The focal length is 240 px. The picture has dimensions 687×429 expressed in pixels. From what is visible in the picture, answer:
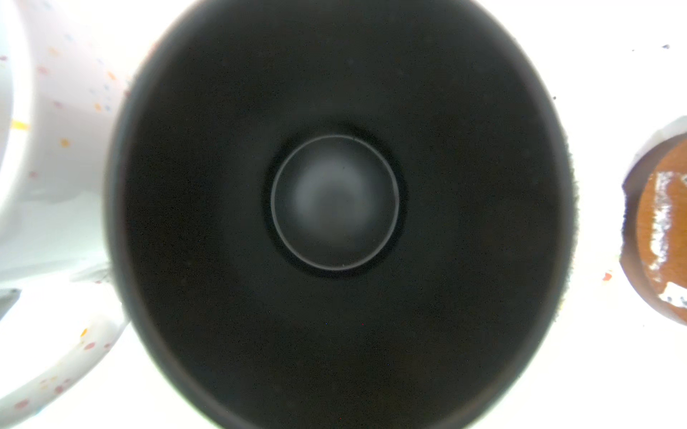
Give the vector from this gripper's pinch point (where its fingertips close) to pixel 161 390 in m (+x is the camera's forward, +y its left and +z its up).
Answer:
(0.051, 0.103, -0.053)

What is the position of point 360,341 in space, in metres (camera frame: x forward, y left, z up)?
(0.086, -0.009, -0.045)

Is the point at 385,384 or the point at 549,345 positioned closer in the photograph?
the point at 385,384

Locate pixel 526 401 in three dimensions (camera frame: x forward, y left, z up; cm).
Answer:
(14.0, -11.1, -10.6)

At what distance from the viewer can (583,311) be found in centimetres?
14.0

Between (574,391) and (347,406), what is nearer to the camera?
(347,406)

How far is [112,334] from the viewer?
0.10 m

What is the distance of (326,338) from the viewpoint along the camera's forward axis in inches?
3.49

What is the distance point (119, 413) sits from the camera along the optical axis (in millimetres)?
146

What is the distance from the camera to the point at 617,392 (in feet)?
0.46

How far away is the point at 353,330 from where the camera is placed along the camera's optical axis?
9.1 cm

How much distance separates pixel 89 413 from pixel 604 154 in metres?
0.34

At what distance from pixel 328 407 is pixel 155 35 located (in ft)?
0.67

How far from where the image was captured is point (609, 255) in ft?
0.44

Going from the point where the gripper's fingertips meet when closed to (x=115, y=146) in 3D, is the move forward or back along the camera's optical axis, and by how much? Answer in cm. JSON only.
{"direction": "back", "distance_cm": 4.3}

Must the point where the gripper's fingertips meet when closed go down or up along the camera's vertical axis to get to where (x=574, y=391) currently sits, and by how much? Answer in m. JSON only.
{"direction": "down", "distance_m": 0.049}

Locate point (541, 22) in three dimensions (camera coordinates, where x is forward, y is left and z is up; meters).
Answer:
(0.144, -0.124, 0.103)

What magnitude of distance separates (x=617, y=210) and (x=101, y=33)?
32.0 centimetres

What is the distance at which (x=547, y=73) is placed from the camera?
0.469ft

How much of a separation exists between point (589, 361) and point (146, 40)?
0.32 meters

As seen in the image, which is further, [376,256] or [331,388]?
[376,256]

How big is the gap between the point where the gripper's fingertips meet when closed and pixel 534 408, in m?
0.14

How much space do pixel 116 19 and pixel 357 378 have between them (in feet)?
0.74

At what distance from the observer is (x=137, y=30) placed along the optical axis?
0.15 metres

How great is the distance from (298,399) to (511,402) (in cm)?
14.9
